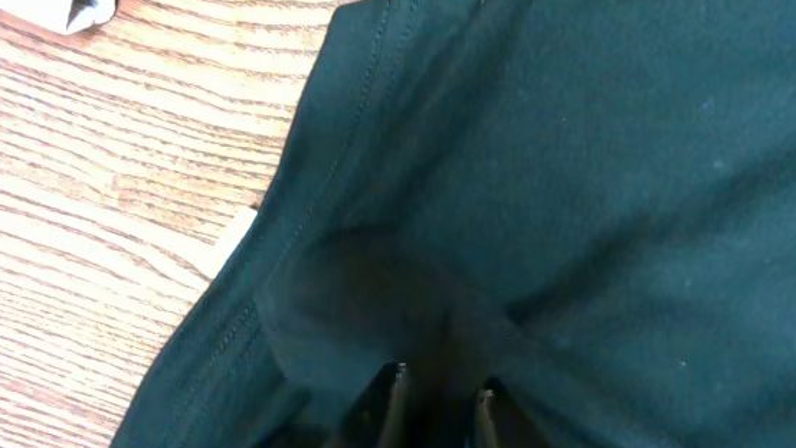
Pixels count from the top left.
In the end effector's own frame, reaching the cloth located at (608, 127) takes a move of 5.5 cm to the right, 3.3 cm up and 8.2 cm forward.
